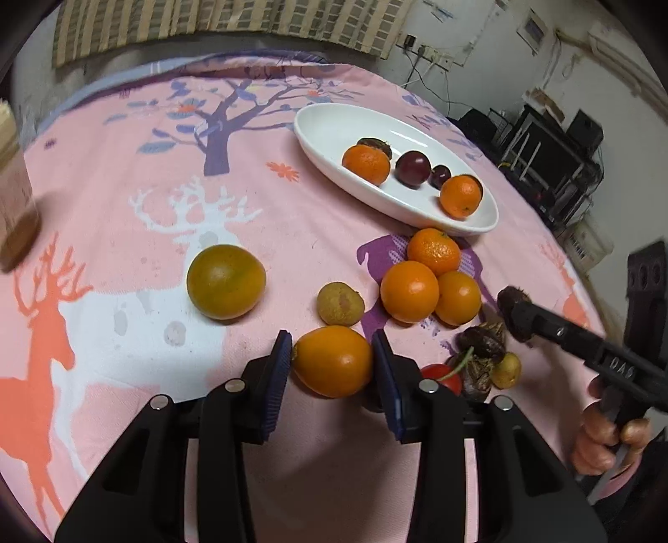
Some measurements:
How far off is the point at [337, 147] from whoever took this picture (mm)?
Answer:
approx. 268 millimeters
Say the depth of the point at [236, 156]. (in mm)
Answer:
approx. 213 millimeters
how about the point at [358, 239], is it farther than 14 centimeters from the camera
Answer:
yes
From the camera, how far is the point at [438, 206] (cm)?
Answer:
approx. 25.4 centimeters
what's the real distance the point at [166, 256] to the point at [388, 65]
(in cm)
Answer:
approx. 124.9 centimeters
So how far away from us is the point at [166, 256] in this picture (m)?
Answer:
approx. 0.138 meters
